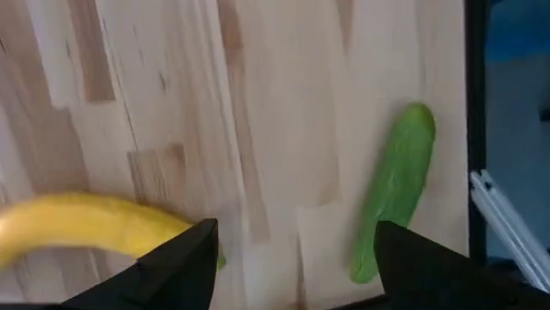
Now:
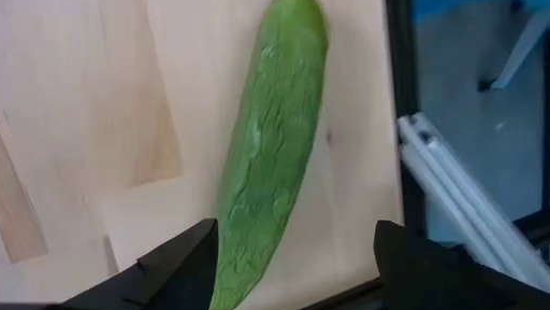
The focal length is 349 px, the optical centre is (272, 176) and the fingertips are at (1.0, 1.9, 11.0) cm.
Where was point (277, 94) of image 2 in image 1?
[405, 161]
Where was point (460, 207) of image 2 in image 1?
[508, 233]
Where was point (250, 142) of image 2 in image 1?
[388, 187]
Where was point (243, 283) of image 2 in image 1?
[374, 266]
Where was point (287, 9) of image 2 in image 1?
[413, 116]
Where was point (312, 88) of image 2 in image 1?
[424, 160]
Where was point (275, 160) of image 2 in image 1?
[401, 199]
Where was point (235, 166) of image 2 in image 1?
[377, 200]
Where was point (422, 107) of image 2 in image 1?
[487, 164]
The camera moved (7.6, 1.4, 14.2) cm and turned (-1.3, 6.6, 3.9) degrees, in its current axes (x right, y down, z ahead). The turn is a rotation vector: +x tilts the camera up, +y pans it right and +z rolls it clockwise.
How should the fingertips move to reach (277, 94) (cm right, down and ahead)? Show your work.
In image 1: (405, 161)
Lens distortion: small
Without the rotation = (405, 161) rotated by (1.3, -6.6, -3.9) degrees = (359, 146)
Shift in x = 359 - 277 = 82 px
Pixels from centre = 359 - 272 = 87 px
Depth = (focal length × move right - pixels from centre × move ahead) / shift = (349 × 7.6 - 87 × 14.2) / 82 = (2652.4 - 1235.4) / 82 = 1417 / 82 = 17.3 cm
Right of the camera = (x - centre x) × depth / focal length = (277 - 272) × 17.3 / 349 = 0.2 cm
Down from the camera = (y - centre y) × depth / focal length = (94 - 176) × 17.3 / 349 = -4.1 cm
Offset = (right, down, depth) - fingertips = (0.2, -4.1, 17.3) - (1.0, 1.9, 11.0) = (-0.8, -6.0, 6.3) cm
Between the fingers? no
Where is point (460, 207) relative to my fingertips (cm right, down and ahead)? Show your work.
In image 1: (508, 233)
Lens distortion: small
Without the rotation = (508, 233) rotated by (1.3, -6.6, -3.9) degrees = (456, 208)
Shift in x = 456 - 460 = -4 px, too small to triangulate
Estimated depth ≈ 21.8 cm
Right of the camera ≈ 11.9 cm
Down from the camera ≈ 1.9 cm
Offset = (right, down, depth) - fingertips = (11.9, 1.9, 21.8) - (1.0, 1.9, 11.0) = (10.9, 0.0, 10.8) cm
Between the fingers? no
